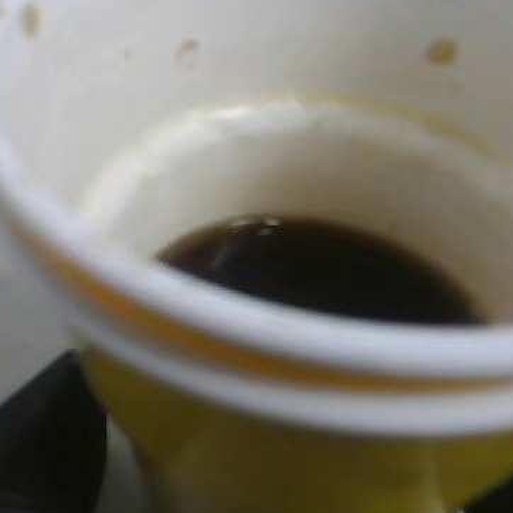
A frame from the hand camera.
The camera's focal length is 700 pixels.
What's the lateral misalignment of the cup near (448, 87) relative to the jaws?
2.5 centimeters right
